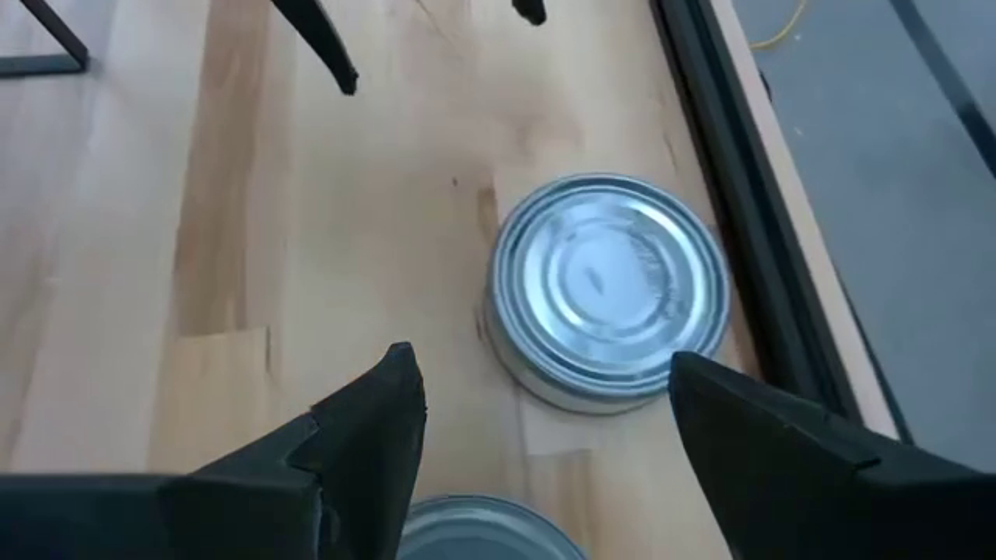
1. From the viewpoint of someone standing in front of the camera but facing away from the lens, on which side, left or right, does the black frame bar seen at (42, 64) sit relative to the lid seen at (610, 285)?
left
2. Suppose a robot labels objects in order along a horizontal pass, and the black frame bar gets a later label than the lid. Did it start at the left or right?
right
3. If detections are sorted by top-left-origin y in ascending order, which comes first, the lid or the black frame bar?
the black frame bar
